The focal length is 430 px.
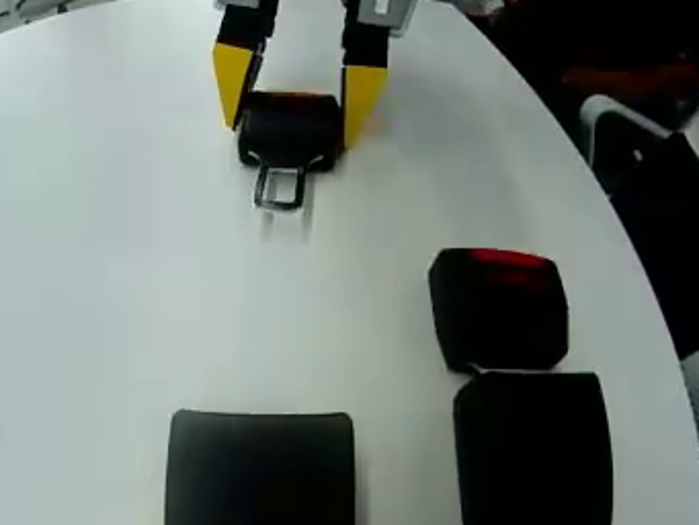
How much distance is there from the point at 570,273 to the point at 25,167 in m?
0.30

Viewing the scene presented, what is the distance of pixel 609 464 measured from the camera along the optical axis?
0.367 ft

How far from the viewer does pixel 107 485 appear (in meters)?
0.11

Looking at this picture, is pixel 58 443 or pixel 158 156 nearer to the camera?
pixel 58 443

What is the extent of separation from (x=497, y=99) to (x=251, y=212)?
225mm

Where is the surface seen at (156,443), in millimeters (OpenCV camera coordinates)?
(-60, 57, 120)

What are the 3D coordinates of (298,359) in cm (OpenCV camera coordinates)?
(-1.8, 3.4, 14.8)

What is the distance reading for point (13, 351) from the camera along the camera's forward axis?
0.13 meters

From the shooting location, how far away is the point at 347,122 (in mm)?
222

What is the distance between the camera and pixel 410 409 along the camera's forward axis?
0.471 feet

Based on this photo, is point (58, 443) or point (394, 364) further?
point (394, 364)

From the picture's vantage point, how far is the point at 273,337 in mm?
152

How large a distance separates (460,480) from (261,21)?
22.1cm

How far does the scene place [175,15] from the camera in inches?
14.10

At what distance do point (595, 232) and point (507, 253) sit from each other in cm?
11.2

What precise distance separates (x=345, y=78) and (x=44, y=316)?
0.18m

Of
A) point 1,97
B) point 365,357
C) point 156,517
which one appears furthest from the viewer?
point 1,97

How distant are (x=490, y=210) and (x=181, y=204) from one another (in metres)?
0.15

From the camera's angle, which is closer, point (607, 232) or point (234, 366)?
point (234, 366)

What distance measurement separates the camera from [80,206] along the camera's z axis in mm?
180

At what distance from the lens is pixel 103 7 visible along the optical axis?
0.40 m

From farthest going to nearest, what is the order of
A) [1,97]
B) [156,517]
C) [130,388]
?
[1,97] > [130,388] > [156,517]

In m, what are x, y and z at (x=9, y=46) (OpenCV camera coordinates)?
(-0.350, -0.272, 0.336)
